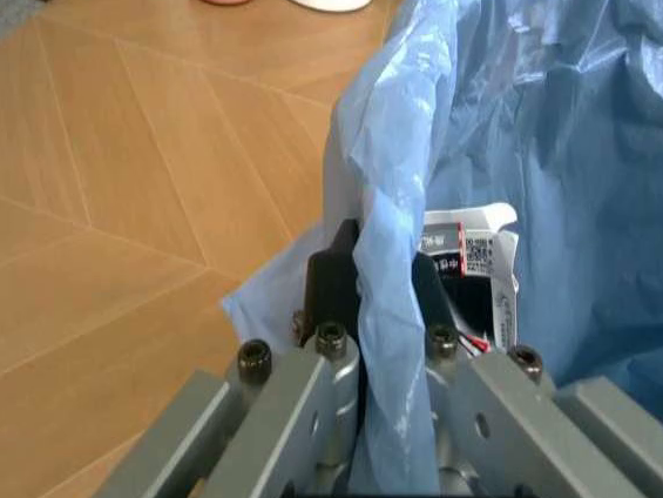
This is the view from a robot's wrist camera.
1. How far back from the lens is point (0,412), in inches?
18
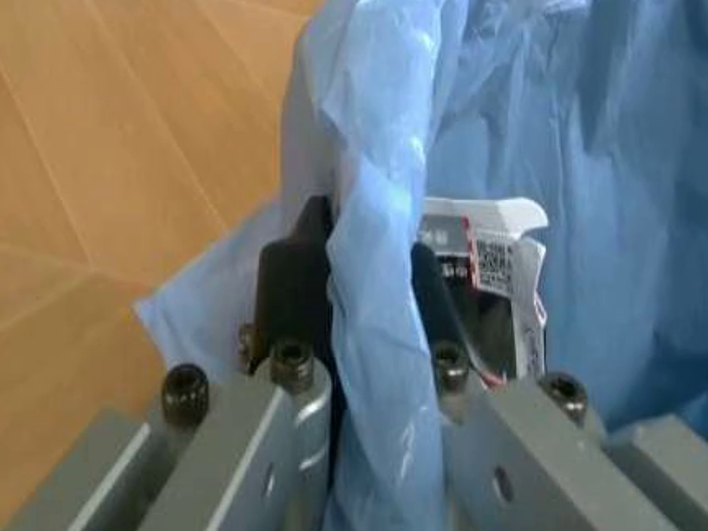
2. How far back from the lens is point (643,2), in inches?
7
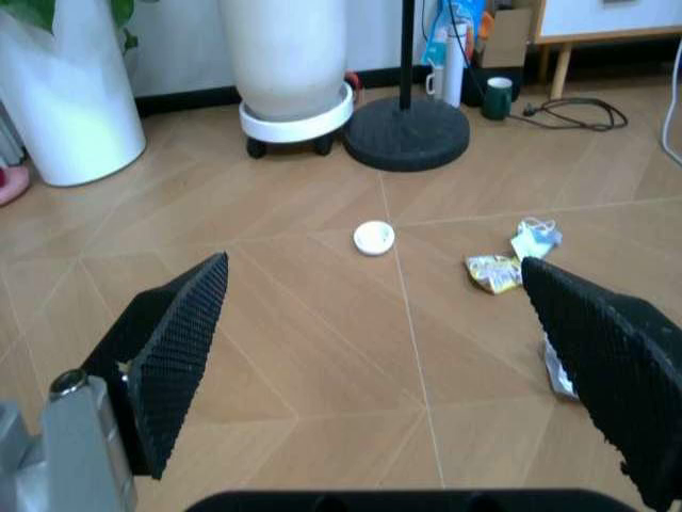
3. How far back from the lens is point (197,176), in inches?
44
